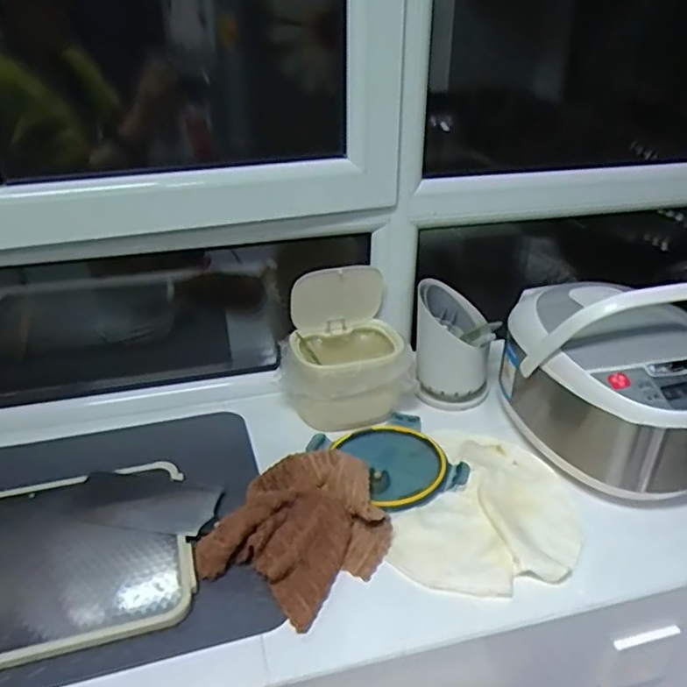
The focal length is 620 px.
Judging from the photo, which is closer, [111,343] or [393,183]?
[393,183]

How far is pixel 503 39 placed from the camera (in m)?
1.863

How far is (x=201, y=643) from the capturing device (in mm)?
617

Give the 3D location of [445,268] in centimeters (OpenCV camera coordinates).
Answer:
(18.6, -13.7, 113.9)

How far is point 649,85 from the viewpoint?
229.0 centimetres

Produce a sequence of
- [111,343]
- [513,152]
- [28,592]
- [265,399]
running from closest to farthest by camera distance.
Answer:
[28,592]
[265,399]
[111,343]
[513,152]

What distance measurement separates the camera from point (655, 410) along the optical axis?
706 millimetres

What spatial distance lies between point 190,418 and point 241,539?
285mm

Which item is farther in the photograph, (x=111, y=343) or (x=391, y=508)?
(x=111, y=343)

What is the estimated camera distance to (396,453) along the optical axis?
861mm

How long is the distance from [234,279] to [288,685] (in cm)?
80.4

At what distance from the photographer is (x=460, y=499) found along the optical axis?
77.5cm

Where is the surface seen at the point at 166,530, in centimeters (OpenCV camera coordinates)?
(-20.5, 21.8, 72.5)

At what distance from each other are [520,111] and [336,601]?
6.100ft

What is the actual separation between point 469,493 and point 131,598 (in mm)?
408

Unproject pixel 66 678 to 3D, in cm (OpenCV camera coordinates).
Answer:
(-26.0, 31.4, 58.4)

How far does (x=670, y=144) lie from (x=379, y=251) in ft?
6.781

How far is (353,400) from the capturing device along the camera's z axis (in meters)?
0.873

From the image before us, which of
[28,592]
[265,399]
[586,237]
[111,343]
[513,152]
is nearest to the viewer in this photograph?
[28,592]

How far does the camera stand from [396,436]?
0.888 metres

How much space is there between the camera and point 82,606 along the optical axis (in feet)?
2.077

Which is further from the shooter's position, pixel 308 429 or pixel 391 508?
pixel 308 429

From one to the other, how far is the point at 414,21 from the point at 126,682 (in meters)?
0.793
